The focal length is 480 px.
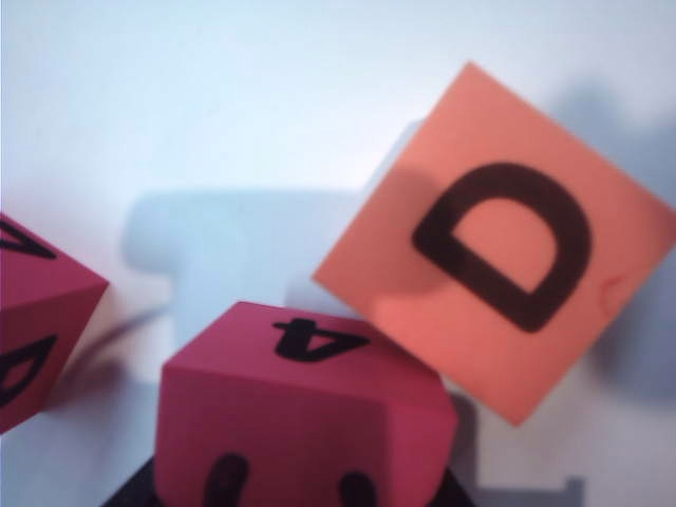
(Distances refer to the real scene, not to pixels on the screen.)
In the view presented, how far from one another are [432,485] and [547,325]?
0.04 meters

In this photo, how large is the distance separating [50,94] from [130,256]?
0.05 metres

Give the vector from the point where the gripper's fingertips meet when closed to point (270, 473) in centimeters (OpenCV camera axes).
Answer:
(-0.3, -0.2, -1.5)

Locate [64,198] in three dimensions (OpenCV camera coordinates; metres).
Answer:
(-0.086, -0.017, 0.146)

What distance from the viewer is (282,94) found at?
5.46 inches

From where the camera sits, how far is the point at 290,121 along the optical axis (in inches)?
5.48

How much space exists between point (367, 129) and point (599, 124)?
64 mm

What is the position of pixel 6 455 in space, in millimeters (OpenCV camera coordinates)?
(-112, 66, 157)

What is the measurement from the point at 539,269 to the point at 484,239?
0.01 m

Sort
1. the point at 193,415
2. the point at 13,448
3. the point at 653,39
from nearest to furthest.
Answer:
the point at 193,415 → the point at 653,39 → the point at 13,448

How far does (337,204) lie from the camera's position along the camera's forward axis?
0.462ft

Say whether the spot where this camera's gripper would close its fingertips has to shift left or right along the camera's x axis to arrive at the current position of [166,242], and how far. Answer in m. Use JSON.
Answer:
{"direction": "left", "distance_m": 0.045}

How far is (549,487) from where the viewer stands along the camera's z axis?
0.476 feet

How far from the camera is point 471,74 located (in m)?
0.09

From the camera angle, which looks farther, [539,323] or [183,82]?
[183,82]

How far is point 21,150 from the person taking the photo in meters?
0.15

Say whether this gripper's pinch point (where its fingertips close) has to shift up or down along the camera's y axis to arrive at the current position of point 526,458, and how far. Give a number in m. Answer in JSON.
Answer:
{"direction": "down", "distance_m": 0.023}

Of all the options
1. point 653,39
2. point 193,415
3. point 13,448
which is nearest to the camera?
point 193,415

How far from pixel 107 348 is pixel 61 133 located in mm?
67

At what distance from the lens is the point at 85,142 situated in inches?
5.68

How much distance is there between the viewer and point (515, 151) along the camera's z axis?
0.09 m

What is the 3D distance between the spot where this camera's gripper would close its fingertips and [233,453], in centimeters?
1.9

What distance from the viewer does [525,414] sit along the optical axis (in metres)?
0.09

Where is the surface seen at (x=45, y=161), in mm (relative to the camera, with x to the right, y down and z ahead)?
(-91, -28, 146)

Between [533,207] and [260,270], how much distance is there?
8.4 centimetres

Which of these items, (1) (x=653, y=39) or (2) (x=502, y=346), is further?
(1) (x=653, y=39)

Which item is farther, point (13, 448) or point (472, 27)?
point (13, 448)
